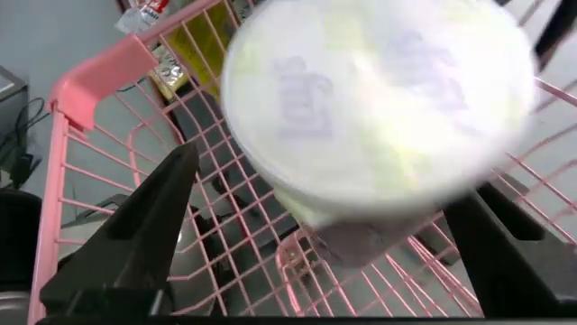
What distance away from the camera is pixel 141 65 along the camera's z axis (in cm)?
25.0

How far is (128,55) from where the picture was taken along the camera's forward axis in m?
0.240

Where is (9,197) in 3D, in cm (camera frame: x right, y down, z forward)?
(-41.4, 5.3, 43.3)

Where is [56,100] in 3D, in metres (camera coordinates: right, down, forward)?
(-0.171, -0.045, 0.214)

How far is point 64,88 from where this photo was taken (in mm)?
222

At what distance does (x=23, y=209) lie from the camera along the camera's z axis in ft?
1.447

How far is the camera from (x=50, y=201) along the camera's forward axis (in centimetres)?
17.2

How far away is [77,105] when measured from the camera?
0.758 feet

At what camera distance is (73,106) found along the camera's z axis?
0.227 m

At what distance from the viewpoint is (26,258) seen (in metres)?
0.403

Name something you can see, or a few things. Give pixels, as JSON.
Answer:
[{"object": "lid", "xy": [379, 99]}]
